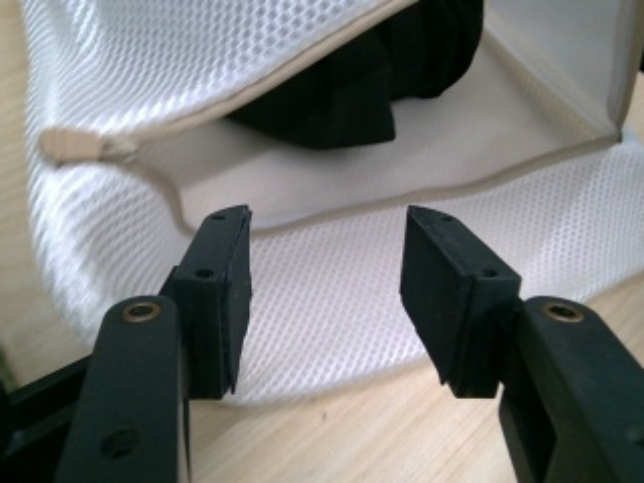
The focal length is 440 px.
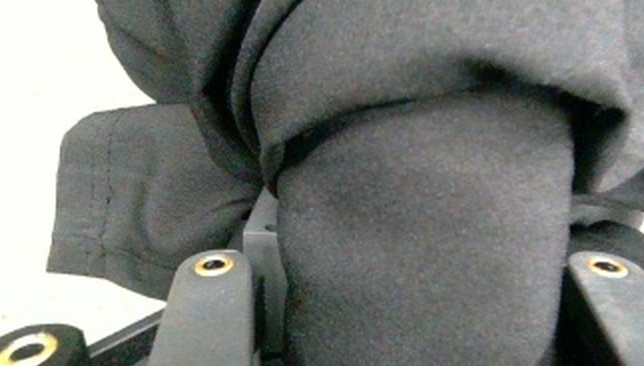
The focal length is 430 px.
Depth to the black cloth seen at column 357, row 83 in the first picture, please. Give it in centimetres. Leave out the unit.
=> 21
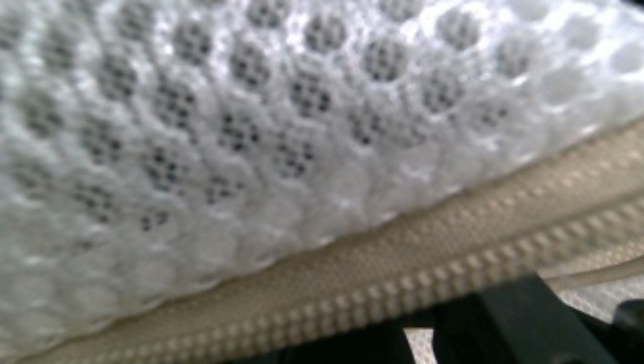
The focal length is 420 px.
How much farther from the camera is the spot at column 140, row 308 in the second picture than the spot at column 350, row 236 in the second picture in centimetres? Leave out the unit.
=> 20
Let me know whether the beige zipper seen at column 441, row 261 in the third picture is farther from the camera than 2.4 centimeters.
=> yes
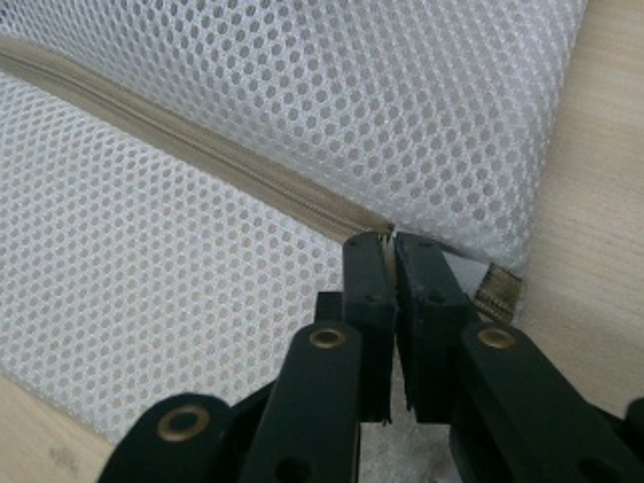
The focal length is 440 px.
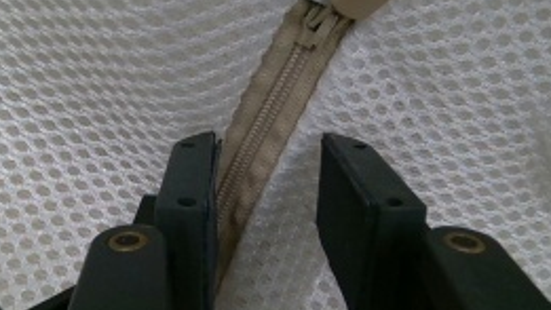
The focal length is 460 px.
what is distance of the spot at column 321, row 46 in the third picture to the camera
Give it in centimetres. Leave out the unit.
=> 6
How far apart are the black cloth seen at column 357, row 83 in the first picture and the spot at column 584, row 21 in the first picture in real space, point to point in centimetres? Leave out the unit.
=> 19
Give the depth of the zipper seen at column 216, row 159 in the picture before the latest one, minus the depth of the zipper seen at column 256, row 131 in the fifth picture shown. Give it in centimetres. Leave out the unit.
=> 3
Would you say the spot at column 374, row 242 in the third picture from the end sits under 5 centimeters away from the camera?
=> no
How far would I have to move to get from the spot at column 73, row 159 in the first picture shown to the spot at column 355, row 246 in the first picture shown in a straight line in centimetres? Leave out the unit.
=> 14
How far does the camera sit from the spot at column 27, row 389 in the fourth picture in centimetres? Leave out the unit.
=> 14
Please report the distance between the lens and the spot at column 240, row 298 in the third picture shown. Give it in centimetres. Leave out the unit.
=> 6
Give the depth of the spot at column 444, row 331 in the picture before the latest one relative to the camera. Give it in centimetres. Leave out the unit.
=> 7
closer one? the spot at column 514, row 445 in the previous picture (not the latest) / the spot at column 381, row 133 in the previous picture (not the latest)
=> spot at column 514, row 445 in the previous picture (not the latest)
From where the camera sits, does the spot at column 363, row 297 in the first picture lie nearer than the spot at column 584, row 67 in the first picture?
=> yes
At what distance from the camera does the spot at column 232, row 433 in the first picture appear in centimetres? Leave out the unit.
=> 17
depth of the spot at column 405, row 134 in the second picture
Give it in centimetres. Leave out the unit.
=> 7
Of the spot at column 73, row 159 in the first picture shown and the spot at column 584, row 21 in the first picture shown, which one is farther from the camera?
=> spot at column 584, row 21 in the first picture shown
